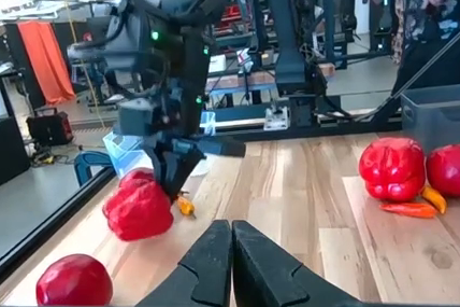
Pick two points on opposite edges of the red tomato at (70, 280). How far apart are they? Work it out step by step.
Real size ~ 6.3 cm
Opposite edges: (39, 280), (111, 280)
Size in the image = 111 - 39 = 72 px
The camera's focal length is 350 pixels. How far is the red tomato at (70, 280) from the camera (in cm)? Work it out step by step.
Distance = focal length * real size / size in the image = 350 * 6.3 / 72 = 30.6 cm
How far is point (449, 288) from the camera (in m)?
0.30
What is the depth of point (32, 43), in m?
4.25
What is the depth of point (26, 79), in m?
4.18
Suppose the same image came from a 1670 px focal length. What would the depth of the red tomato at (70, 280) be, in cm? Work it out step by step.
Distance = focal length * real size / size in the image = 1670 * 6.3 / 72 = 146.1 cm
